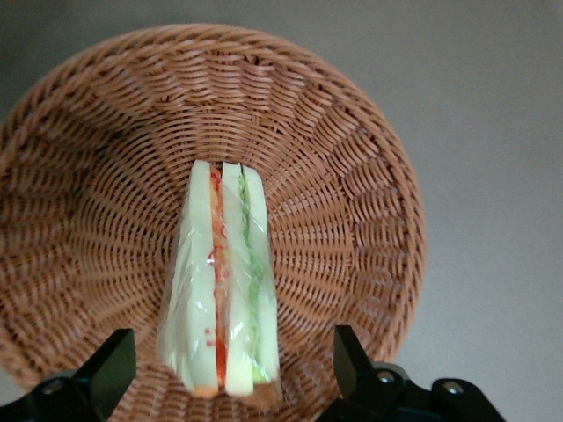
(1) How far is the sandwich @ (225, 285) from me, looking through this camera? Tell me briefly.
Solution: Close to 21.1 cm.
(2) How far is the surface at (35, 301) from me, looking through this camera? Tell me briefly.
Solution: Close to 22.9 cm.
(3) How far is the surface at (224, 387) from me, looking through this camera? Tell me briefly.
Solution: Close to 21.5 cm.
